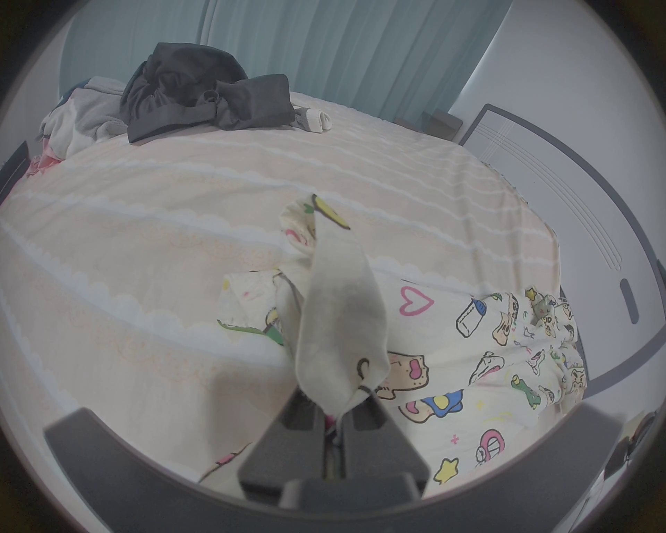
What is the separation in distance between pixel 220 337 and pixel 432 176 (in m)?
0.48

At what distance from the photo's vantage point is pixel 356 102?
0.96m

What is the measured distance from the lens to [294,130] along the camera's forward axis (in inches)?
11.21

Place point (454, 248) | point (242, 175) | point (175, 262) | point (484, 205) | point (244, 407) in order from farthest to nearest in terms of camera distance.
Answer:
point (484, 205)
point (454, 248)
point (242, 175)
point (175, 262)
point (244, 407)

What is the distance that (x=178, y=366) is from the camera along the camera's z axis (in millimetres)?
67

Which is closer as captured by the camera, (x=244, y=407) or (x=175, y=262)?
(x=244, y=407)

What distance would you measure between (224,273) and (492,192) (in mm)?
622

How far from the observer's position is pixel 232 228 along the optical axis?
0.12 m

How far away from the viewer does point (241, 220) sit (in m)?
0.13

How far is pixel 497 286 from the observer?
0.20 metres

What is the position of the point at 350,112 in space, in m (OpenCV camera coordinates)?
(0.078, -0.688, 0.649)

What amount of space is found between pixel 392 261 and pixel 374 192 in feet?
0.37

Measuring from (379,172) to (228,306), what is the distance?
0.935ft

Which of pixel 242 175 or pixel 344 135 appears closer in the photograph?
pixel 242 175

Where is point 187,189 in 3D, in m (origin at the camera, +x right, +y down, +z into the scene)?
(-0.135, -0.071, 0.130)

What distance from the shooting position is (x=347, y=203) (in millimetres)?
185

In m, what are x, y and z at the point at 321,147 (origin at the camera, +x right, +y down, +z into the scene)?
(-0.018, -0.194, 0.262)

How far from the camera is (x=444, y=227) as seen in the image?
232 mm

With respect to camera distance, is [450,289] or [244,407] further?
[450,289]

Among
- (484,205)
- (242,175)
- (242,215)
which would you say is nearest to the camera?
(242,215)

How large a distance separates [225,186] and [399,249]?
0.18 m

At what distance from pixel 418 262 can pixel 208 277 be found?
0.18 meters

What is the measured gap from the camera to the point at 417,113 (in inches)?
41.92
